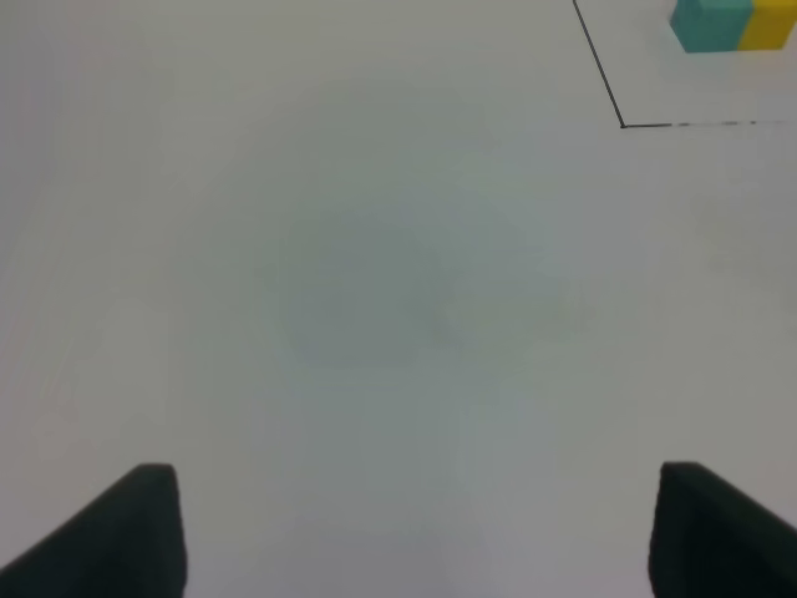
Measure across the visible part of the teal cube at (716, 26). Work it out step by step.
Real size: about 5.5 cm
Opposite edges: (671, 26), (746, 26)
Apparent size = 746 - 671 = 75 px
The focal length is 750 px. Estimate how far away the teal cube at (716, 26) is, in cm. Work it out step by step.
Distance from the camera = focal length * real size / apparent size = 750 * 5.5 / 75 = 55.0 cm
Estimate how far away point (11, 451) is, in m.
0.367
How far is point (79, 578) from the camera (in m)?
0.087
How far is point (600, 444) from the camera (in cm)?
38.3
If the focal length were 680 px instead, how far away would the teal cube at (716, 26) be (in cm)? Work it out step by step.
Distance from the camera = focal length * real size / apparent size = 680 * 5.5 / 75 = 49.9 cm
